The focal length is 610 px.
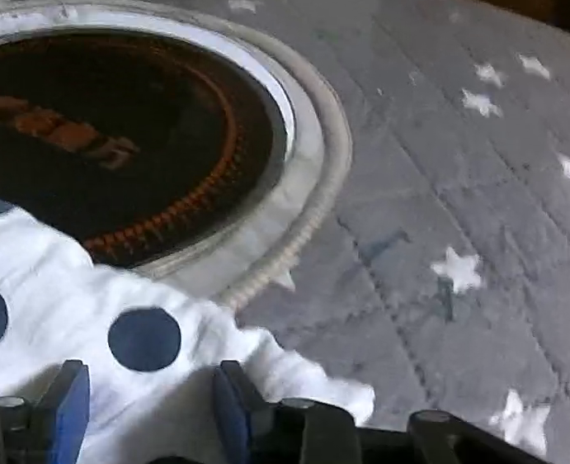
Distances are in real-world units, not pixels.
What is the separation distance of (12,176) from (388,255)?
16.4 centimetres

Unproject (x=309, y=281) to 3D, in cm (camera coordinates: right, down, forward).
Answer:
(0.9, 1.8, 22.2)

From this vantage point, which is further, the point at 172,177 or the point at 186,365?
the point at 172,177

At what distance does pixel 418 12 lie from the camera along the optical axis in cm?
42.7

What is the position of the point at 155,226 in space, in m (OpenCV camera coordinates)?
(-0.050, -0.002, 0.234)

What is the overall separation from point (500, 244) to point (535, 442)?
0.093 metres

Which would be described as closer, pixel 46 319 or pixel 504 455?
pixel 504 455

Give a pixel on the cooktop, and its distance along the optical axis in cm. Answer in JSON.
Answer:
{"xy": [67, 144], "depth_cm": 27.1}

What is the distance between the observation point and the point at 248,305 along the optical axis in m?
0.209

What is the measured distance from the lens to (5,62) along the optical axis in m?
0.327

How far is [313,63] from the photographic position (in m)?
0.349

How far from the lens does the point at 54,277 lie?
7.01 inches

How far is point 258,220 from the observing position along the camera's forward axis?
0.796 feet

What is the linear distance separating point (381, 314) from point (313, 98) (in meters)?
0.145

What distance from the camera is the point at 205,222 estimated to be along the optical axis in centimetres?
23.8

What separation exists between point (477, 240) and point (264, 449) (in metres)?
0.178

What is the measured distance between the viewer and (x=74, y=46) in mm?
343
